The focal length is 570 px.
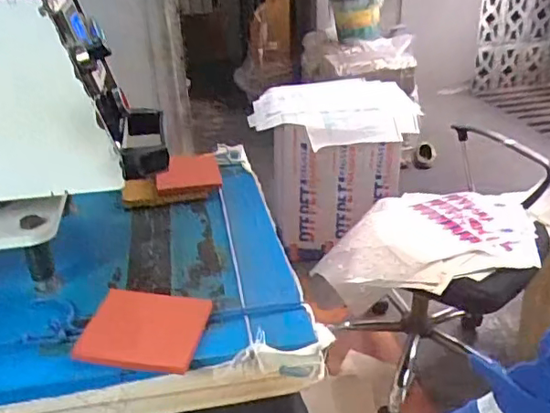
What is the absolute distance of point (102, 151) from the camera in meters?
0.468

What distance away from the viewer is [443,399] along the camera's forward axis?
5.899 ft

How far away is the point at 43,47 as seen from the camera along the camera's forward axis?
0.418 metres

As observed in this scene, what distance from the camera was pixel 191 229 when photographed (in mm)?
617

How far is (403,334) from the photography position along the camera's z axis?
191.9cm

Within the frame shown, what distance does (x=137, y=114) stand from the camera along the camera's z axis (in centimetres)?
59.3

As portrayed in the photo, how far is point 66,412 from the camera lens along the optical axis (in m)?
0.431

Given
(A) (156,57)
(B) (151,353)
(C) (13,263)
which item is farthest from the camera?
(A) (156,57)

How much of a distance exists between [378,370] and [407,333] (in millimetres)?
166

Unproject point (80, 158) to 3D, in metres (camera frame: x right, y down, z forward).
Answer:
(-0.160, -0.040, 0.468)

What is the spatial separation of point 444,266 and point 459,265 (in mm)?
42

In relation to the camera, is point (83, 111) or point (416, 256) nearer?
point (83, 111)

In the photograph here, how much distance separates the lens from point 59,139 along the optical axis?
0.456 m

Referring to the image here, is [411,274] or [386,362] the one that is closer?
[411,274]

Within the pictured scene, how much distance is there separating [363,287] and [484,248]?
1.255 ft

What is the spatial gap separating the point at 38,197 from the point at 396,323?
5.125ft

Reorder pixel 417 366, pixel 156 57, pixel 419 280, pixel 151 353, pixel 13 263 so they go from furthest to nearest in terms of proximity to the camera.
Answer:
pixel 417 366 → pixel 156 57 → pixel 419 280 → pixel 13 263 → pixel 151 353

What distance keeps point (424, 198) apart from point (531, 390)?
1.462 meters

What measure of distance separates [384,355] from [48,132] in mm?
1693

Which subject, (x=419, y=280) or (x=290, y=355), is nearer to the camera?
(x=290, y=355)

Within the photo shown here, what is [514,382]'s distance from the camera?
0.380 metres

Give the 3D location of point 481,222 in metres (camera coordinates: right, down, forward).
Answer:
(0.615, 0.048, 1.688)

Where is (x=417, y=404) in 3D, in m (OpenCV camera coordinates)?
(0.433, 0.600, 1.721)
